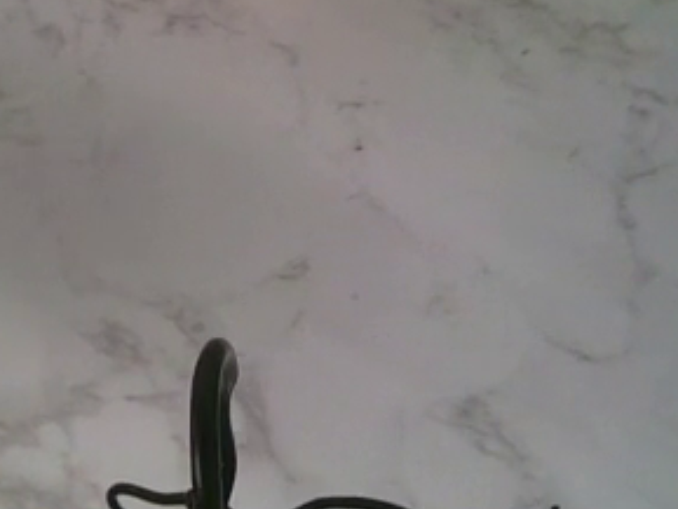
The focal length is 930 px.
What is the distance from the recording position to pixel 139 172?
15.65 inches

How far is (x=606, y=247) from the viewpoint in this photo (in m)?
0.321

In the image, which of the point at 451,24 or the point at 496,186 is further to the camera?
the point at 451,24

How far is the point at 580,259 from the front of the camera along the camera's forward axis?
12.70 inches

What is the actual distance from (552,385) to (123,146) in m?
0.209

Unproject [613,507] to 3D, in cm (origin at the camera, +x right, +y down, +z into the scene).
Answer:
(8.2, 7.7, 29.6)

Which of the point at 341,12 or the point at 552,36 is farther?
the point at 341,12

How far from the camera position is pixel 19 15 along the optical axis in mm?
455

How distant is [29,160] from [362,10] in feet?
0.555

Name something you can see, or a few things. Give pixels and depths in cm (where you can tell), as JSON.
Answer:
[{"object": "black cable", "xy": [212, 402]}, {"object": "worktop", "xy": [270, 179], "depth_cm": 37.3}]

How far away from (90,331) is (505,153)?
18.1cm

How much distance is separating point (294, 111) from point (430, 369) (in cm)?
12.1

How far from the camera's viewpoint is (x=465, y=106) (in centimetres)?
35.4

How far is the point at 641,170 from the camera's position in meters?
0.325

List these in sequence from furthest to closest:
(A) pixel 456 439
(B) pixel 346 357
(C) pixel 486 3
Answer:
1. (C) pixel 486 3
2. (B) pixel 346 357
3. (A) pixel 456 439

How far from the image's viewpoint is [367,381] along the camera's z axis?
0.334 metres

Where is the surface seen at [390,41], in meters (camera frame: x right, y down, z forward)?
(0.020, -0.085, 0.374)

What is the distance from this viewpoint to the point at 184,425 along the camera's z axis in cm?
35.2
